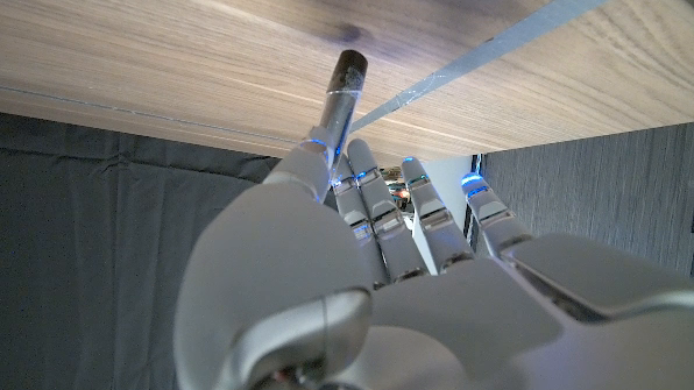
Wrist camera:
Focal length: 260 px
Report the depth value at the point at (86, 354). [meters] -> Maybe 0.722 meters.
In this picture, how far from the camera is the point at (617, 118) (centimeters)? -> Maybe 23.5 centimeters.
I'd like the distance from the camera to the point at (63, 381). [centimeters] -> Roughly 71.1 centimeters.
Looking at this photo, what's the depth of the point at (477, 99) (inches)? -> I'd say 9.1 inches.
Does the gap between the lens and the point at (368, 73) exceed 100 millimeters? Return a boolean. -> True
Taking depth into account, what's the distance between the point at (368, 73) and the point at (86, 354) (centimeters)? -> About 106.0 centimeters, straight-line.
